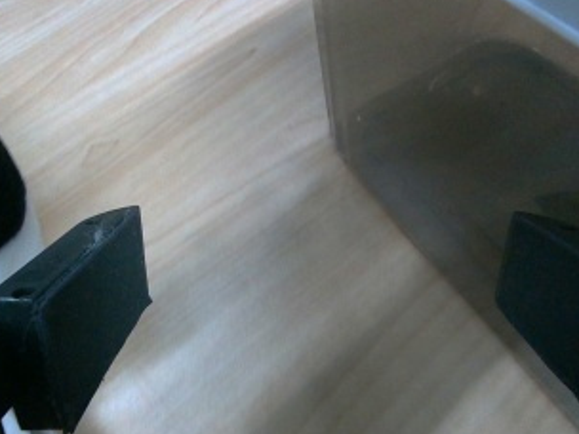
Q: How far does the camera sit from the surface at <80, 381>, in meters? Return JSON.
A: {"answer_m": 0.071}
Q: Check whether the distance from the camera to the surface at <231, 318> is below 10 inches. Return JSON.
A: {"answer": true}
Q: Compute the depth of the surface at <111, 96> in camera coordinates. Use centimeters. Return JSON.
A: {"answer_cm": 22.1}
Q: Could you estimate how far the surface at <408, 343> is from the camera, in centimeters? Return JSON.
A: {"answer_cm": 15.1}
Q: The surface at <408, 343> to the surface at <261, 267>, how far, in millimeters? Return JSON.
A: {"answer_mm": 63}
